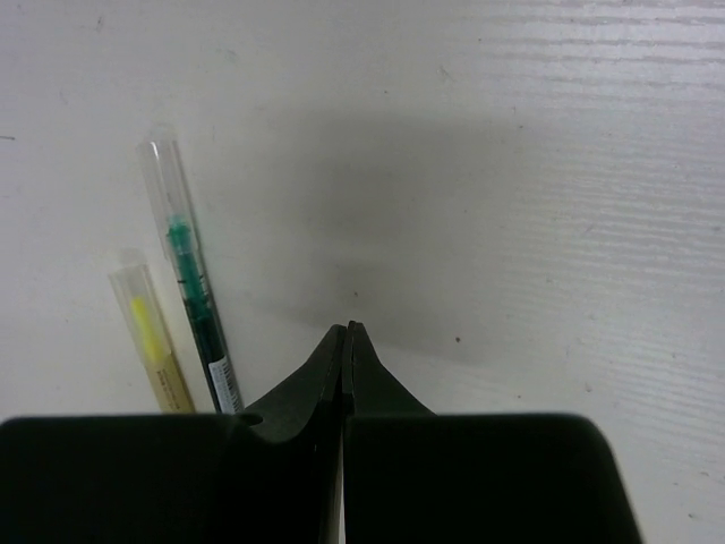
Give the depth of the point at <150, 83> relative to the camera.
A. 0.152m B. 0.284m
A. 0.152m
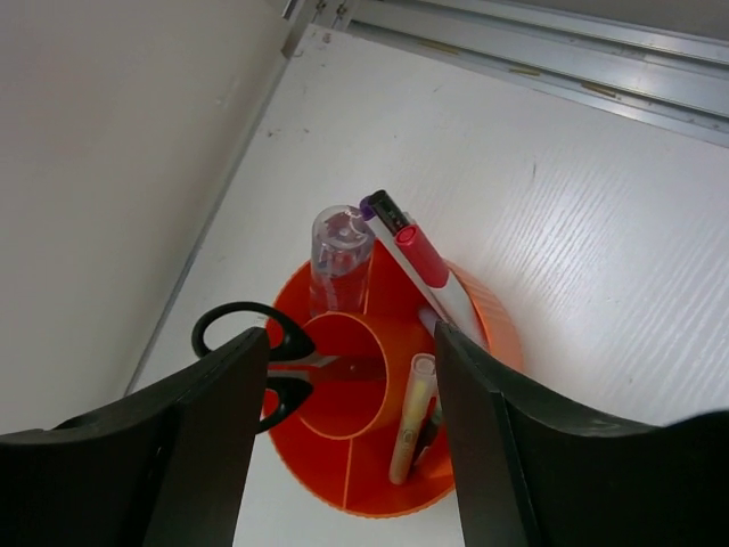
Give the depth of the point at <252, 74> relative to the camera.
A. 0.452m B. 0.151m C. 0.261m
A. 0.452m
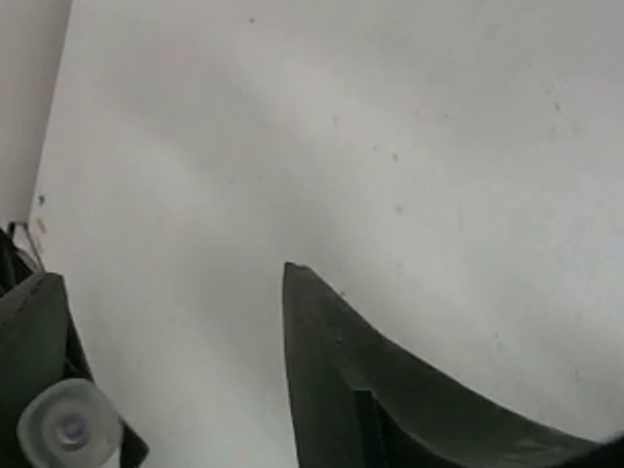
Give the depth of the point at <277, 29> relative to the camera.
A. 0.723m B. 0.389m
B. 0.389m
